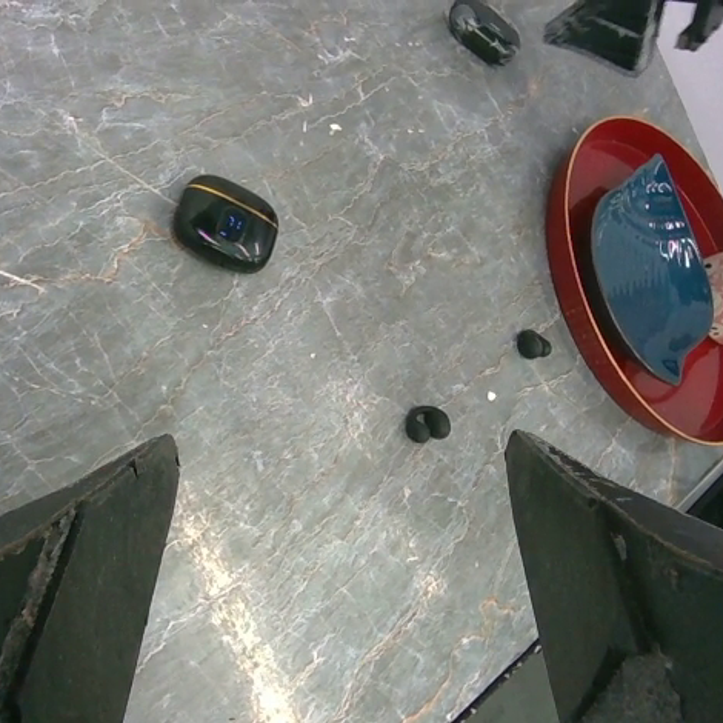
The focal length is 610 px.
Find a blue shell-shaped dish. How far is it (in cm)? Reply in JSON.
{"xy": [653, 277], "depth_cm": 50.1}
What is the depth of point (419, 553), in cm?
34.6
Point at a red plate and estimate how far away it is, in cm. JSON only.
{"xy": [717, 400], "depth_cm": 55.1}
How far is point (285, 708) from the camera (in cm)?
28.6
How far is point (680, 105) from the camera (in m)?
0.666
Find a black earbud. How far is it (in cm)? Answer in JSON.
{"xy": [426, 422], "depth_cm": 36.4}
